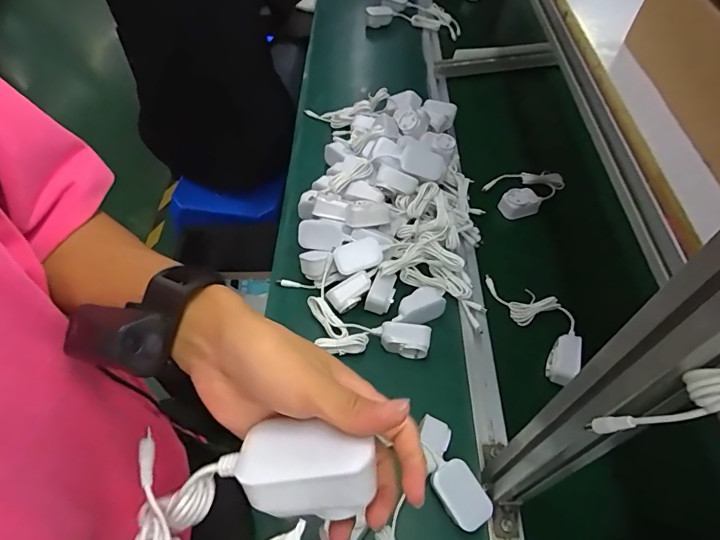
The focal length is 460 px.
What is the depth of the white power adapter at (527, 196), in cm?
87.4
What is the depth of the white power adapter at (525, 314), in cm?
70.2
